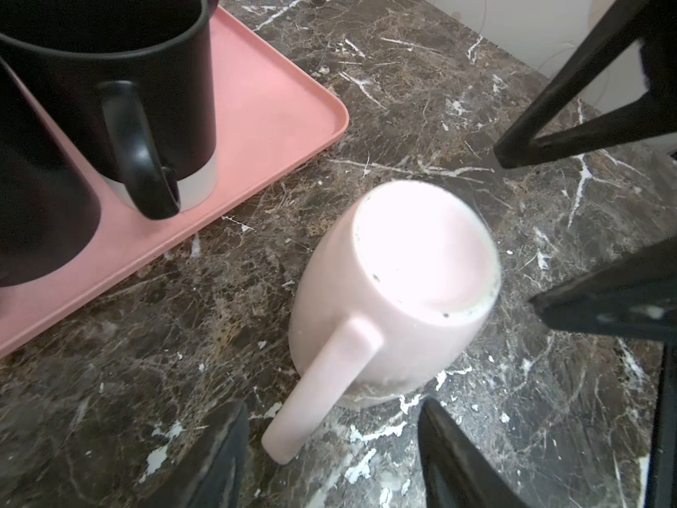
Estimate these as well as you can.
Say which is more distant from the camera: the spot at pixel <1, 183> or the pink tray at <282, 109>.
The pink tray at <282, 109>

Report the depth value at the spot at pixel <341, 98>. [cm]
29.9cm

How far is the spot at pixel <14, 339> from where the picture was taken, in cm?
13.0cm

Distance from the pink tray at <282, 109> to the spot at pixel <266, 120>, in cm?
2.1cm

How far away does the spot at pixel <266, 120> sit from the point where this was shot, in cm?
25.4cm

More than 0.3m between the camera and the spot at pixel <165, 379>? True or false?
False

